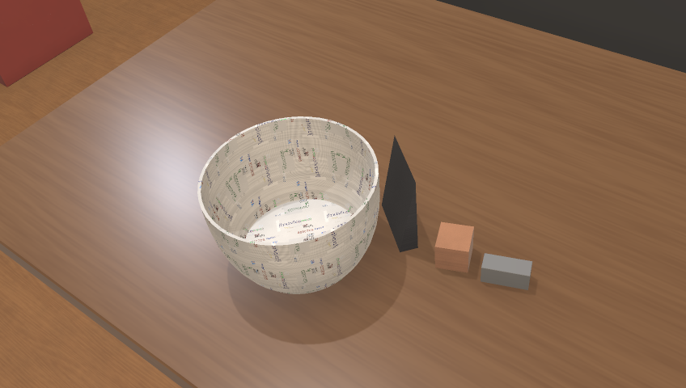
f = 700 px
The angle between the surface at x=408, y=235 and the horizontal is 90°.
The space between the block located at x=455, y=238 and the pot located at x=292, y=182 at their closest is 0.06 m.
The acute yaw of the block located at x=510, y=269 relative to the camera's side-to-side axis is 17°.
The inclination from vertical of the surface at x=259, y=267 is 5°.
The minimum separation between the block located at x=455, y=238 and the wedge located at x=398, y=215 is 0.02 m.
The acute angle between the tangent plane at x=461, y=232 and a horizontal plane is 0°.
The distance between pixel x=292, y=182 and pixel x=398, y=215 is 0.13 m.
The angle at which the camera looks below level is 46°.
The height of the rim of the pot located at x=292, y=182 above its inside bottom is 0.10 m.
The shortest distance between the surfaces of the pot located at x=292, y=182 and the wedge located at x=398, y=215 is 0.02 m.
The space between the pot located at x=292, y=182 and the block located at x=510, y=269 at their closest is 0.11 m.
